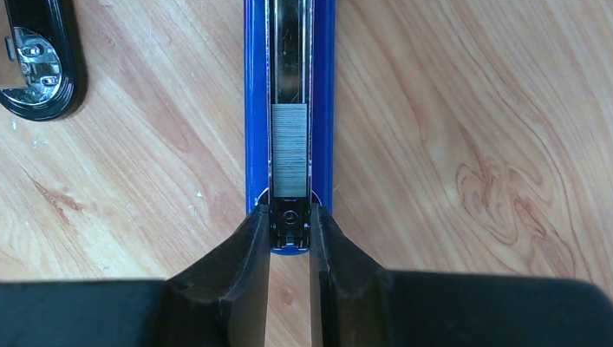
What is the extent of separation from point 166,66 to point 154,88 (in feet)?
0.034

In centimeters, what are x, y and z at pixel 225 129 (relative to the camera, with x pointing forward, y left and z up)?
(15.4, 3.4, 1.8)

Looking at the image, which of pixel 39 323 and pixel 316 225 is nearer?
pixel 39 323

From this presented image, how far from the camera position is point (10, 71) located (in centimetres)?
11.8

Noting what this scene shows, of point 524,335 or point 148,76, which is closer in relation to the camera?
point 524,335

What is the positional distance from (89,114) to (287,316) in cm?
12.7

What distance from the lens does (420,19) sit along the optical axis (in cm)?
14.4

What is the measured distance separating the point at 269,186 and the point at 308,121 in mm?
27

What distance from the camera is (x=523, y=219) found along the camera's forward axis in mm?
170

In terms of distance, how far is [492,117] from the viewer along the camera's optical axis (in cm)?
15.6

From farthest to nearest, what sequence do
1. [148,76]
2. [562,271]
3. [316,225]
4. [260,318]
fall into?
[562,271] > [148,76] > [316,225] > [260,318]

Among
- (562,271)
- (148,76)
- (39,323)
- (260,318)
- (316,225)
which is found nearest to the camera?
(39,323)

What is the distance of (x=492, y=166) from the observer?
162mm

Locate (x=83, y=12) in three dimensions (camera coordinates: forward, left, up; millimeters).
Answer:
(138, 86, 62)

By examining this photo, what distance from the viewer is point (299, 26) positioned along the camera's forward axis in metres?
0.116

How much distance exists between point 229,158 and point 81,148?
0.063m

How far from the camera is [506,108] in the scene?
155 mm

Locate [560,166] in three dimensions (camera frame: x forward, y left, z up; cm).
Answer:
(16.3, -10.8, 0.3)

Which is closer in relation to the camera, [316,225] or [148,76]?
[316,225]

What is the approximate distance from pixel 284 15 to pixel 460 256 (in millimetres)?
131

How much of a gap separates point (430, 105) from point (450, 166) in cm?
2.8

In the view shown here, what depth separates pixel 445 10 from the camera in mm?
144

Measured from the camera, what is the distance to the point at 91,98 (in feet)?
0.485
